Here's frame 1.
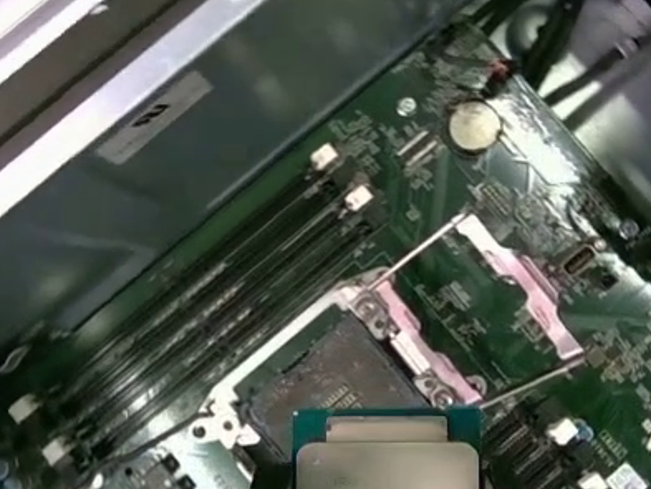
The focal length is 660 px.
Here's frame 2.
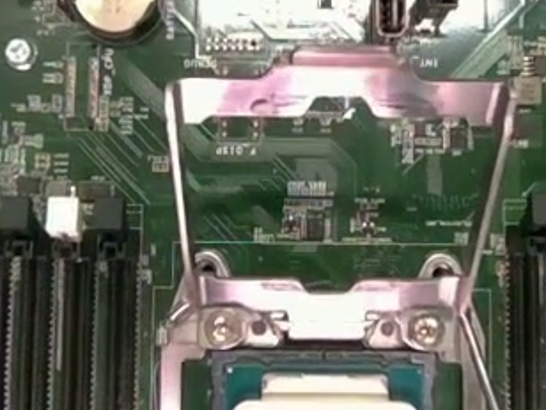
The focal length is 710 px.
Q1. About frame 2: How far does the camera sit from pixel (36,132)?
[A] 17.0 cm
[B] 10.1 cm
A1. [A]

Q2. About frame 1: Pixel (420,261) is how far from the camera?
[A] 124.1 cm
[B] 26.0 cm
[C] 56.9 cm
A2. [B]

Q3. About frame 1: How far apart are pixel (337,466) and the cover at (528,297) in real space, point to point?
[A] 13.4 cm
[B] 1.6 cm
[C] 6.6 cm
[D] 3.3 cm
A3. [A]

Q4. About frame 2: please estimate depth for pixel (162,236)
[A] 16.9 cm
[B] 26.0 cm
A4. [A]

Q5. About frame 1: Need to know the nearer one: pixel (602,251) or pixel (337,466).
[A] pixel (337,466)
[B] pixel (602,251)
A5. [A]

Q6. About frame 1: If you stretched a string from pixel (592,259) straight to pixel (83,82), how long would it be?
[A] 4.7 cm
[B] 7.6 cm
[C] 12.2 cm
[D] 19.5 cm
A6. [D]

